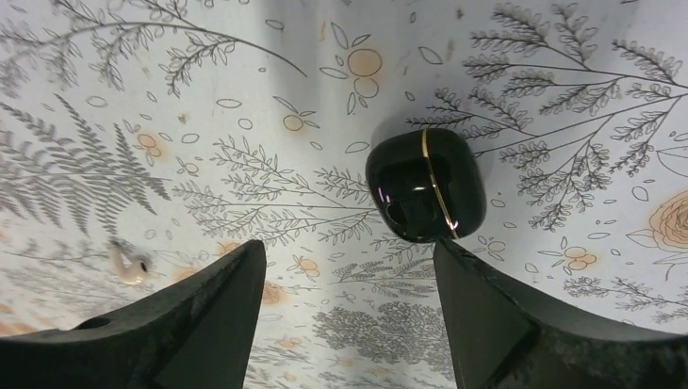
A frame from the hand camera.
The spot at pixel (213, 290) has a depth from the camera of 95 millimeters.
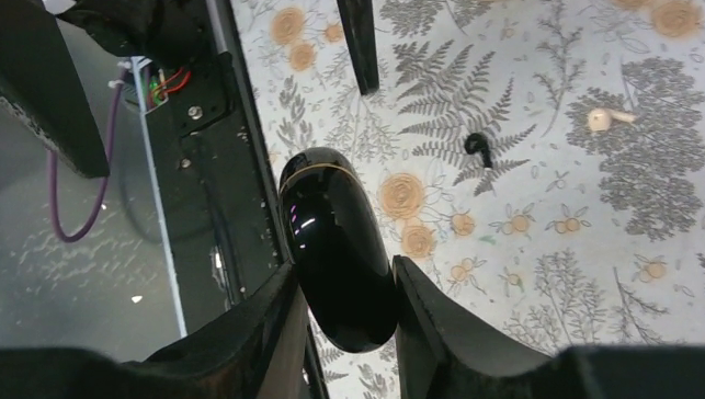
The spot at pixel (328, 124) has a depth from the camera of 443 millimeters.
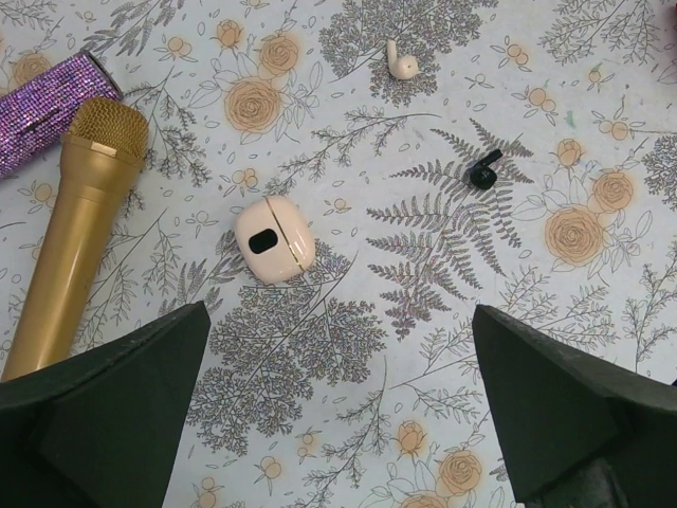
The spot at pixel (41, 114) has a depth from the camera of 287 millimeters.
